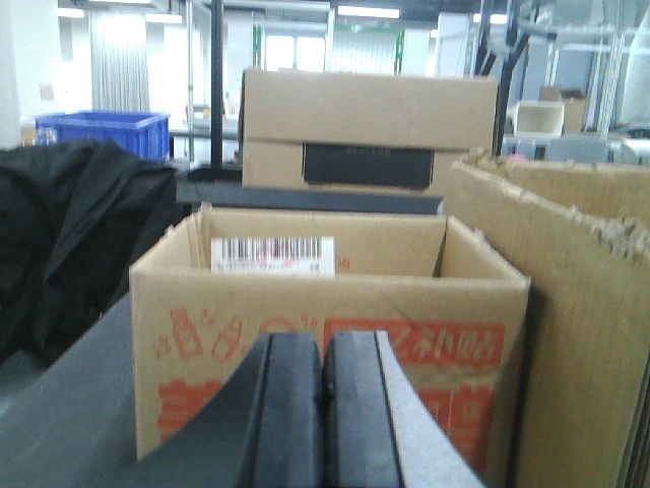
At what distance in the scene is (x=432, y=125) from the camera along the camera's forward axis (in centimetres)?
88.9

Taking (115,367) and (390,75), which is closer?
(115,367)

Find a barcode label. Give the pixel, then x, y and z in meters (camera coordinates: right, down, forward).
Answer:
[272,254], at (-0.031, 0.025, 0.393)

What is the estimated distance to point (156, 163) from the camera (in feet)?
3.39

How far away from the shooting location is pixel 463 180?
40.8 centimetres

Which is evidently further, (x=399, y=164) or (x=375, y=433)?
(x=399, y=164)

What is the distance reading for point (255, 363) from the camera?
0.09m

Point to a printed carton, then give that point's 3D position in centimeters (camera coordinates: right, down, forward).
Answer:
(203, 295), at (-5.5, 3.7, 25.3)

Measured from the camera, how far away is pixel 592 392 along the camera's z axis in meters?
0.22

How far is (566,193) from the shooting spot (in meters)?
0.44

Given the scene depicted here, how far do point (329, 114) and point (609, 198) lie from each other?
20.52 inches

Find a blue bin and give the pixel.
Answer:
(103, 129)

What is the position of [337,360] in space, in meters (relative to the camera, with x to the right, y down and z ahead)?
(0.005, 0.025, 0.091)

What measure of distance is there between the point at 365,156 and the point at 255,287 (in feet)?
2.20

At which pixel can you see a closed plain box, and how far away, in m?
(367, 113), 0.878 m

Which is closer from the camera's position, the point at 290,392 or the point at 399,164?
the point at 290,392

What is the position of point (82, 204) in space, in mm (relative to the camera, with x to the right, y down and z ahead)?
(-444, -34, 974)

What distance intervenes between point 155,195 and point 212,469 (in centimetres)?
97.5

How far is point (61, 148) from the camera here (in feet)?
3.35

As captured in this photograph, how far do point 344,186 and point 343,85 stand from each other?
175 millimetres

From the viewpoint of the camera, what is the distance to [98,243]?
97.7 centimetres
